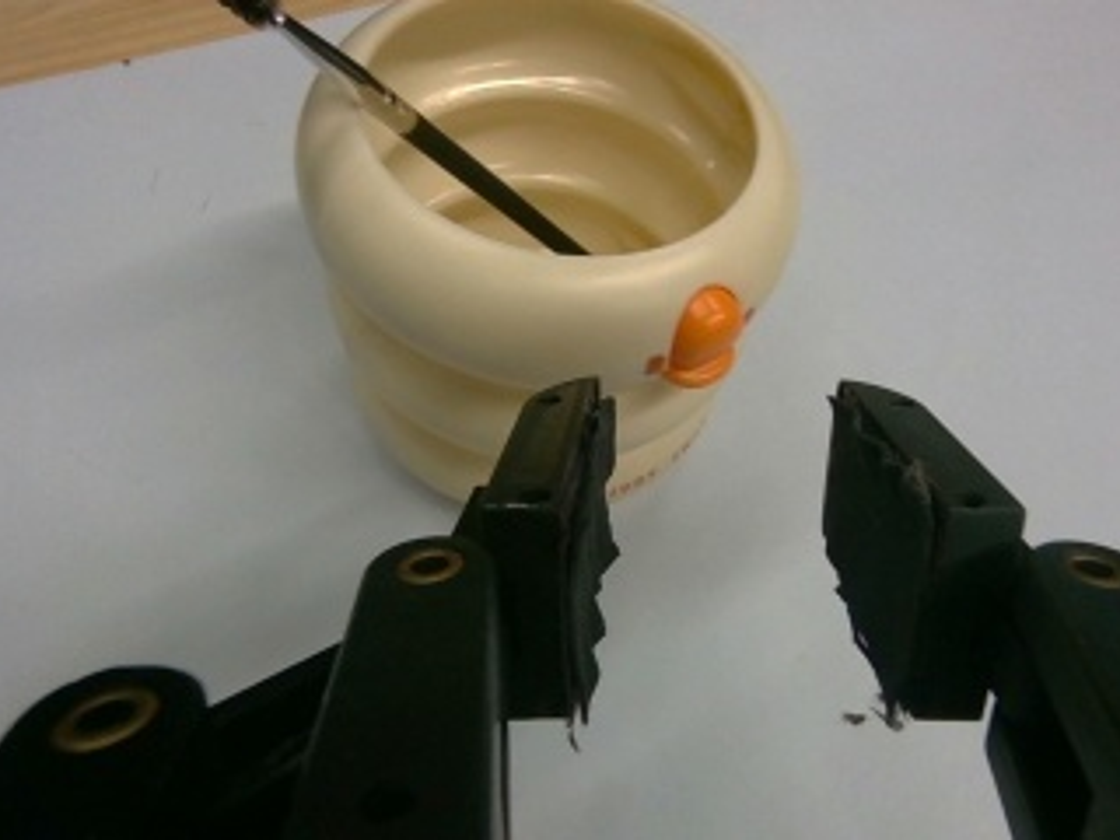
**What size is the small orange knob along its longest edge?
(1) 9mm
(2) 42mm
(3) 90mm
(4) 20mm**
4

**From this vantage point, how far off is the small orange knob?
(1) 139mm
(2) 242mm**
1

